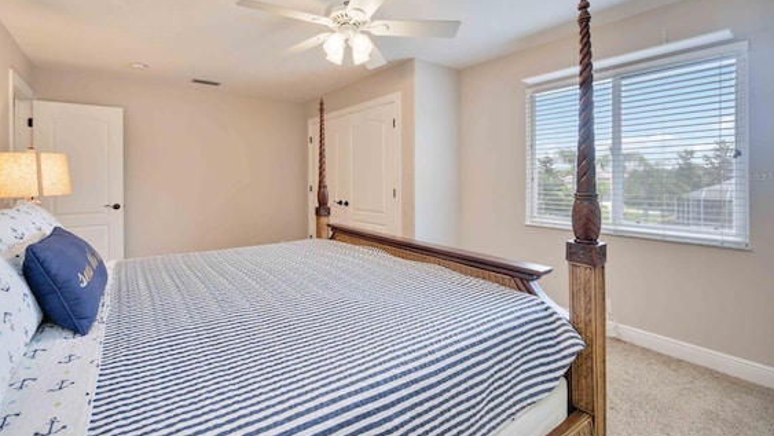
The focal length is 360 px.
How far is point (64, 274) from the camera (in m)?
1.006
